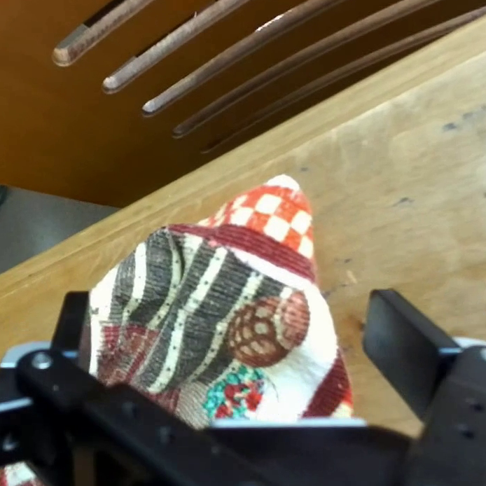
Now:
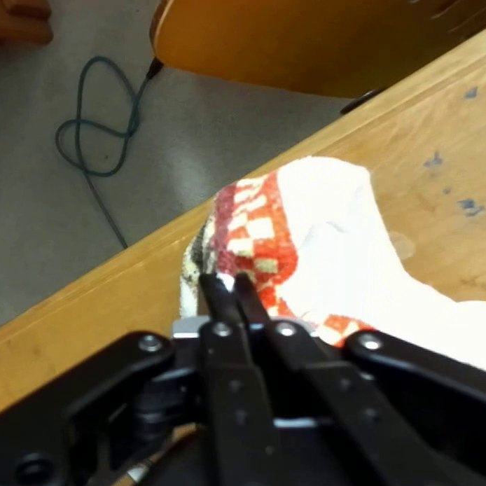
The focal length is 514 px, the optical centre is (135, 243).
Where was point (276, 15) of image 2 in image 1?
[35, 133]
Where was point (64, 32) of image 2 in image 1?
out of view
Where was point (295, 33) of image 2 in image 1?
[62, 150]
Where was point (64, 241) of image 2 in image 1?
out of view
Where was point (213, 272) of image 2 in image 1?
moved
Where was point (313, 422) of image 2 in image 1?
on the gripper
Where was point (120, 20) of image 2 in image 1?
out of view
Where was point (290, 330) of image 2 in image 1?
moved
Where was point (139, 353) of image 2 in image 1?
on the gripper
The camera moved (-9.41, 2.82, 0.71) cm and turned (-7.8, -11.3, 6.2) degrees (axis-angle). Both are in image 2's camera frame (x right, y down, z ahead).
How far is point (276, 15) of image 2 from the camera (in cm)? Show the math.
In image 1: (35, 133)
Lens distortion: small
With the camera's turn undone = (35, 133) rotated by (7.8, 11.3, -6.2) degrees = (120, 67)
Parallax in x = 120 - 276 = -156 px
Pixels from centre = 120 - 135 = -15 px
Depth = (focal length * move right - pixels from centre * move ahead) / parallax = (514 * (-9.41) - (-15) * 0.71) / (-156) = (-4836.74 - (-10.65)) / (-156) = -4826.09 / (-156) = 30.9 cm
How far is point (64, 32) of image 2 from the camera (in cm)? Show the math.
In image 1: out of view, so can't triangulate
Estimated depth ≈ 131.5 cm
